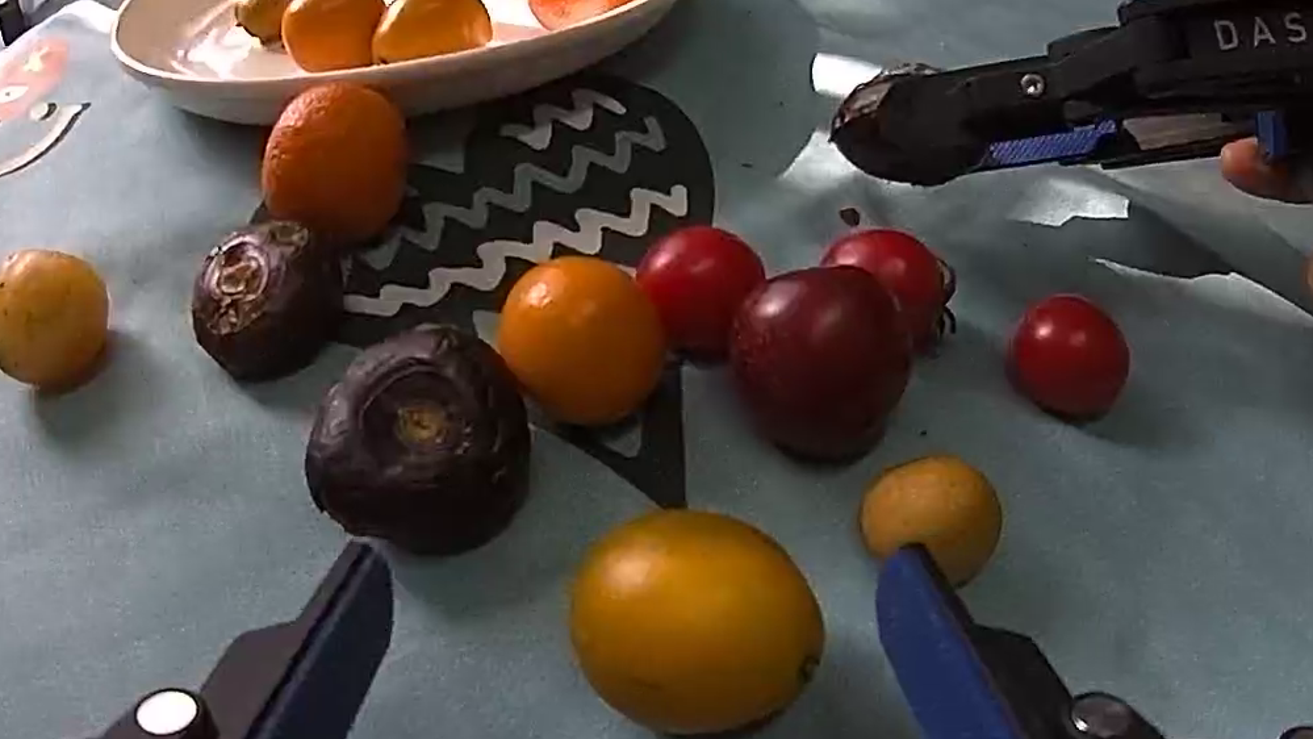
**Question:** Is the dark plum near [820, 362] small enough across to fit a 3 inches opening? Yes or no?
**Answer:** yes

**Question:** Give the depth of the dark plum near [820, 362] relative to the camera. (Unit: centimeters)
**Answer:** 15.6 centimeters

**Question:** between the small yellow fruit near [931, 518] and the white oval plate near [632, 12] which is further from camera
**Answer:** the white oval plate

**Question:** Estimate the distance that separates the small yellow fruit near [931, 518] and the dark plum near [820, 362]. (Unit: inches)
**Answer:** 1.5 inches

